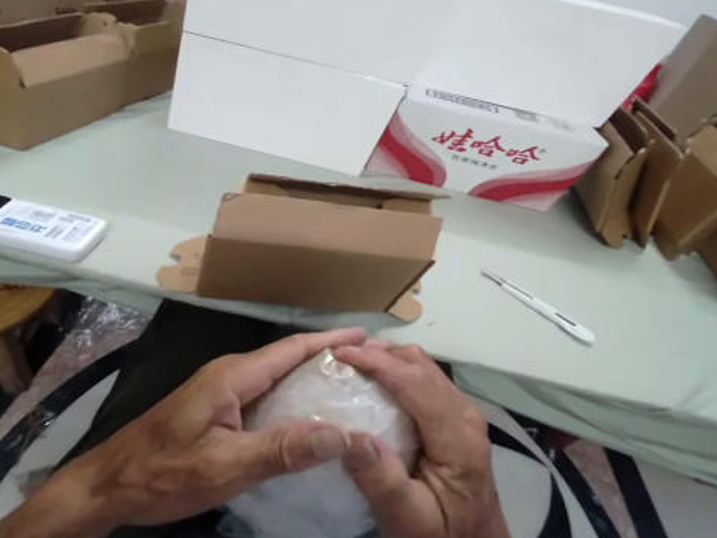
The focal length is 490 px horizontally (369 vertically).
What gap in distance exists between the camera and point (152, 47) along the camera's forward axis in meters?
0.696

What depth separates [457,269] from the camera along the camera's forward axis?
0.699 m

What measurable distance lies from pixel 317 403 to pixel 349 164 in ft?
1.967

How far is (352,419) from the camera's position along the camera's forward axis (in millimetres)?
263

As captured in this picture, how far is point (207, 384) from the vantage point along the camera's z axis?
0.831 ft

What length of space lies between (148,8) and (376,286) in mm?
758

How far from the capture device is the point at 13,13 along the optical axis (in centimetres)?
53.8

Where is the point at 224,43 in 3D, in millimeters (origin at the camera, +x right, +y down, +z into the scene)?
(-185, -408, 586)

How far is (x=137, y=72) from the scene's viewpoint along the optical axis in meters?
0.714

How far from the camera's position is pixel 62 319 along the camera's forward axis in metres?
0.969

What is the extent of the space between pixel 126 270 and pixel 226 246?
32.0 cm

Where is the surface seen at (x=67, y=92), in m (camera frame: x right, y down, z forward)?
(-0.407, -0.316, 0.591)

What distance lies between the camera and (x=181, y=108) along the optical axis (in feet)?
2.309

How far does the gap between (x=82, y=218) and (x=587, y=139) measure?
74.0 cm

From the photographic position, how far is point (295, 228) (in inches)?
16.82

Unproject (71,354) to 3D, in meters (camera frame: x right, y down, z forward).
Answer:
(-0.545, 0.207, 0.964)
